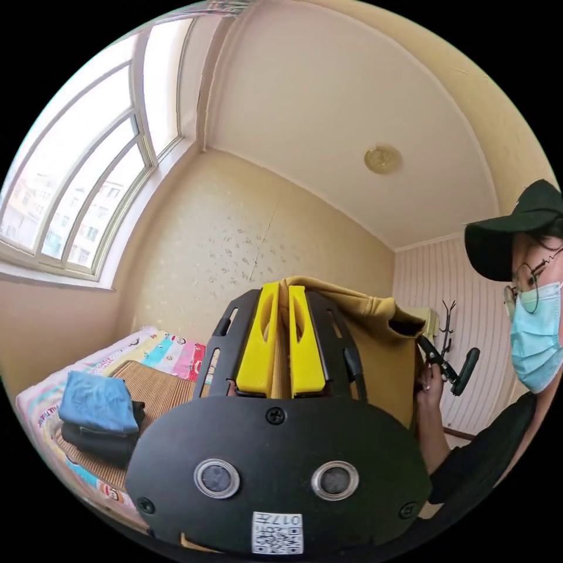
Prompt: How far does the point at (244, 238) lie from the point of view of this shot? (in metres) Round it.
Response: 2.1

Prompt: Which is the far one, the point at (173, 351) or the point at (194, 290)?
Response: point at (194, 290)

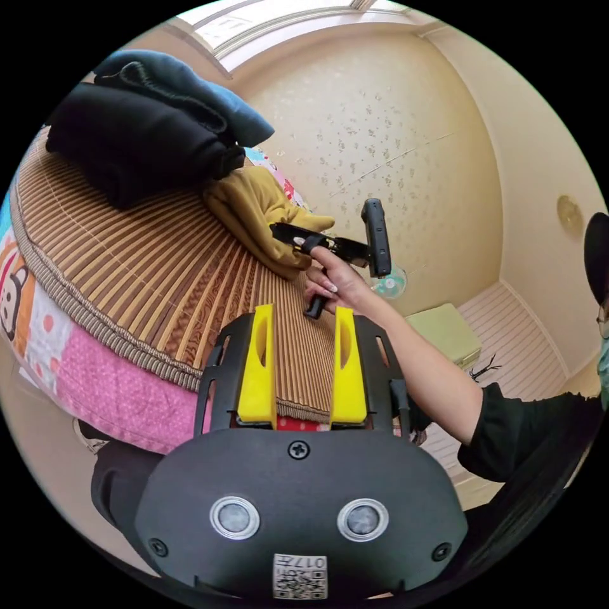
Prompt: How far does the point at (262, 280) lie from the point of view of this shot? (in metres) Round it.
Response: 0.3

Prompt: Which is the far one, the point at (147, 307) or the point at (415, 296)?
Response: point at (415, 296)

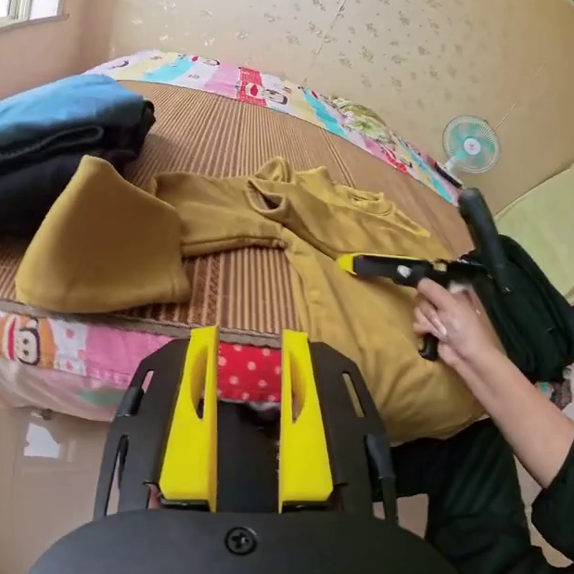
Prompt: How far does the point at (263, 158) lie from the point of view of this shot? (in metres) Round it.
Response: 0.6

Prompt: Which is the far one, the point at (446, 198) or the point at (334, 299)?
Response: point at (446, 198)

